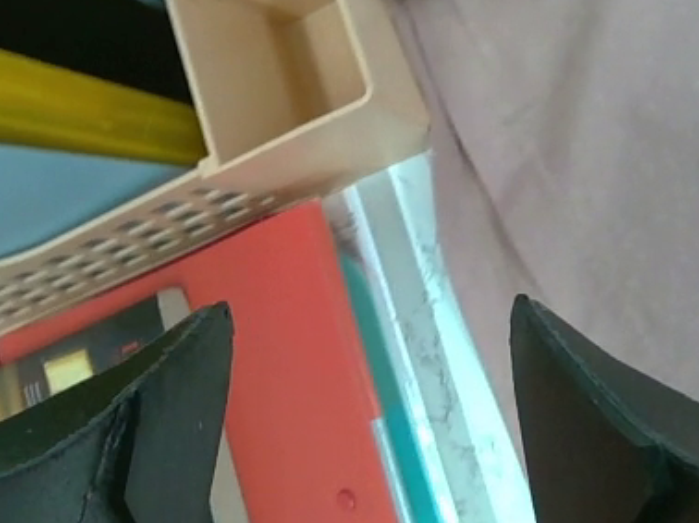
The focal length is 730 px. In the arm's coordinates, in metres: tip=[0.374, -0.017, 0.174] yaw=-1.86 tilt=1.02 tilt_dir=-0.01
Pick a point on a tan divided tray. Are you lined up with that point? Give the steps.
Tan divided tray: at (306, 97)
Where the gripper would land if lowered straight down: (537, 305)
Error right in the image ≈ -0.101 m
Error up in the image ≈ 0.095 m
Image right, in the arm's axes = (cos(yaw), sin(yaw)) = (cos(-1.86), sin(-1.86)) = (-0.285, -0.958)
Image up, in the arm's axes = (-sin(yaw), cos(yaw)) = (0.958, -0.285)
Move = error right * image right + error up * image up = -0.101 * (-0.285, -0.958) + 0.095 * (0.958, -0.285) = (0.120, 0.070) m
New position = tip + move = (0.374, -0.017) + (0.120, 0.070) = (0.494, 0.053) m
Length of the move = sqrt(0.120^2 + 0.070^2) = 0.139 m
Lined up (within 0.02 m)? 0.139 >= 0.02, so no
